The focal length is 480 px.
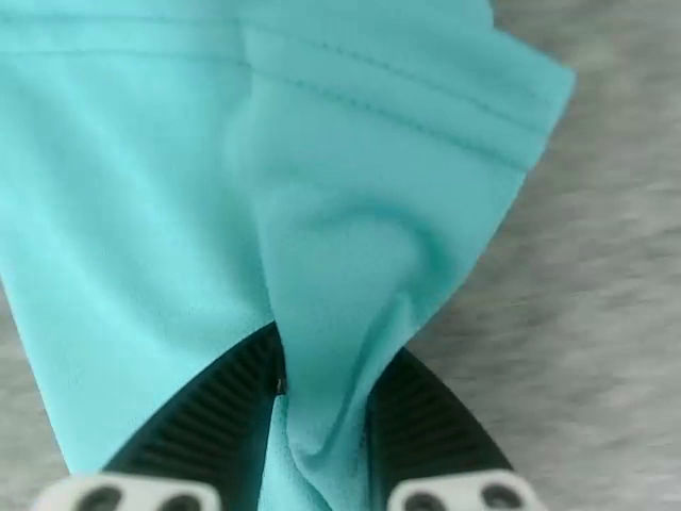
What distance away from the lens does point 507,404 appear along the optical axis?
0.555 ft

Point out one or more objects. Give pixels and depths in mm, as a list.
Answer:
- teal shirt (319, 213): 132 mm

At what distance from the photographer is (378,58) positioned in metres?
0.121

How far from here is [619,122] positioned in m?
0.130

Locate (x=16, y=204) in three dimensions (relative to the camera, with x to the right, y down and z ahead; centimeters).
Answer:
(-9.9, -1.5, 14.3)

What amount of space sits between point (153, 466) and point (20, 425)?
0.460 feet

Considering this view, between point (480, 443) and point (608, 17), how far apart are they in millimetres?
108

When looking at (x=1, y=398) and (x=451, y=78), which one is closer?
(x=451, y=78)

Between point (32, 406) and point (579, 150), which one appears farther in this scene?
point (32, 406)

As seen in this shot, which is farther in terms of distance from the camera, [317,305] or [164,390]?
[164,390]

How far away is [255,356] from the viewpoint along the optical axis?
11.5 cm

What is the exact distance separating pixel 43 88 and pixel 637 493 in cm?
24.5

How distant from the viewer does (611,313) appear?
0.153 meters

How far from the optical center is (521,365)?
16.3cm

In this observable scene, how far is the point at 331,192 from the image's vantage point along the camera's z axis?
13.0cm

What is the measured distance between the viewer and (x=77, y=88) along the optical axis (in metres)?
0.134

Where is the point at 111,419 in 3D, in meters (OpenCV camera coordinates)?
(-0.082, 0.056, 0.164)
